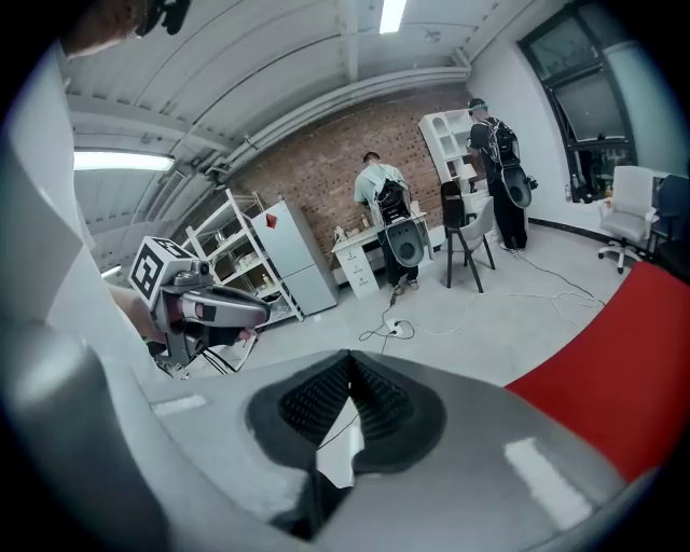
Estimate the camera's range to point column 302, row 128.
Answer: 190 centimeters from the camera.
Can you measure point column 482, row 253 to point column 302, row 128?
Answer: I get 306 centimeters.
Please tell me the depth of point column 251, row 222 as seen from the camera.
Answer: It's roughly 182 centimeters from the lens.
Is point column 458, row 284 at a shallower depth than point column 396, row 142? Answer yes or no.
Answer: yes
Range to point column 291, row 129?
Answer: That's 177 centimeters.
